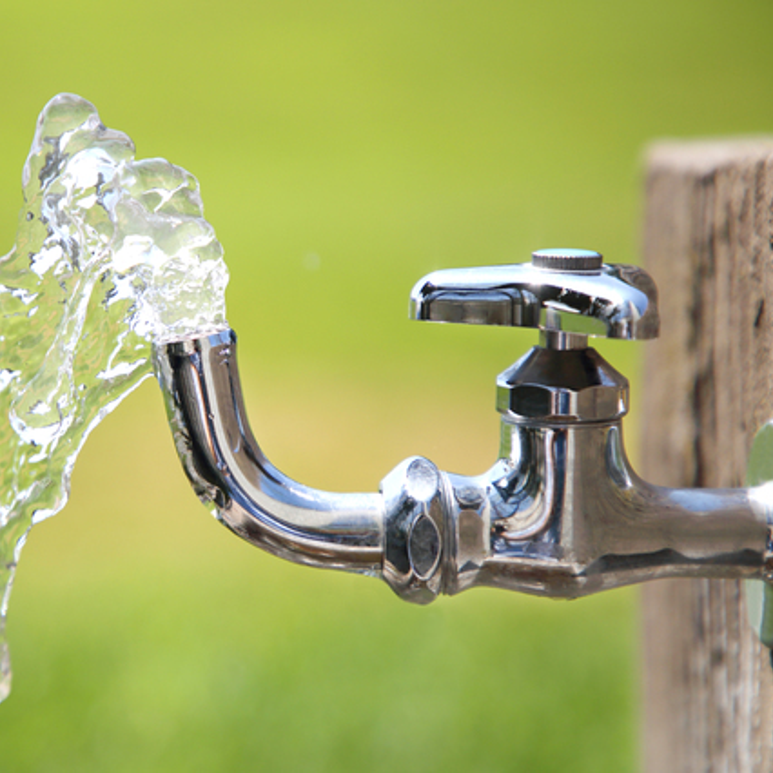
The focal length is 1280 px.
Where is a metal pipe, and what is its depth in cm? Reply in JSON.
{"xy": [251, 472], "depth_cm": 27.4}
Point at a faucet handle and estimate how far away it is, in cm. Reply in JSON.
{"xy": [545, 296], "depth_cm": 25.6}
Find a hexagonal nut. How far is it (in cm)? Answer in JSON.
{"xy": [414, 530], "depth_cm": 26.5}
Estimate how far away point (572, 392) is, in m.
0.266
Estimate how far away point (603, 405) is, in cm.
27.0
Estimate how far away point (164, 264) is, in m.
0.267
